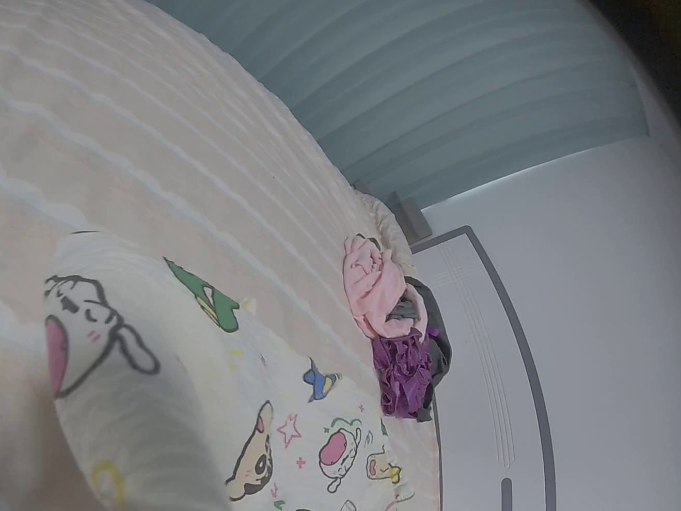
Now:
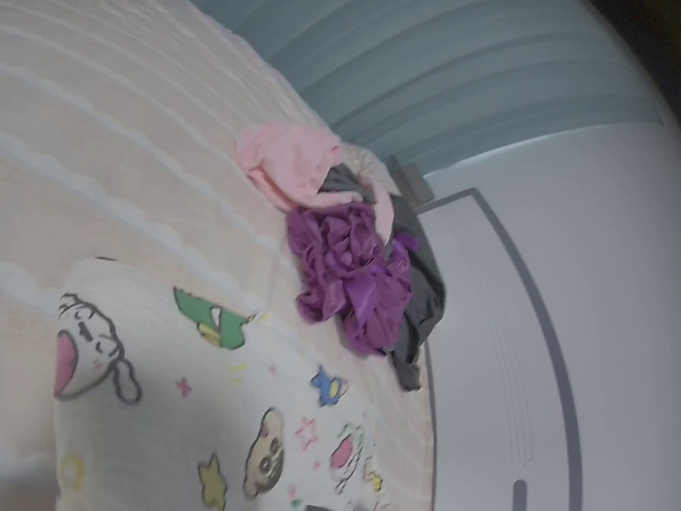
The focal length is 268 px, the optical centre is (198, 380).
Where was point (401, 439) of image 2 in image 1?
[419, 459]
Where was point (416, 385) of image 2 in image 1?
[428, 418]
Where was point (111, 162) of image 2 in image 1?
[329, 362]
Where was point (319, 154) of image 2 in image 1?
[393, 295]
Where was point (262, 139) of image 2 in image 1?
[363, 288]
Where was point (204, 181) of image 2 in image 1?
[349, 347]
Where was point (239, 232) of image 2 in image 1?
[362, 376]
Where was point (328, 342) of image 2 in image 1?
[390, 420]
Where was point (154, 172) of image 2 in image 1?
[339, 358]
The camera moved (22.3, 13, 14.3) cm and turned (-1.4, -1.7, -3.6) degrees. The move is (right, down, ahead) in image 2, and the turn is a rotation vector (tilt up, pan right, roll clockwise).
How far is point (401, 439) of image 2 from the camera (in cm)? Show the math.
Same point in image 1: (419, 459)
Lens distortion: too large to triangulate
Depth by eye ≈ 44.3 cm
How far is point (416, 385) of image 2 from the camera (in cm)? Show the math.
Same point in image 1: (428, 418)
Lens distortion: too large to triangulate
Depth by eye ≈ 46.9 cm
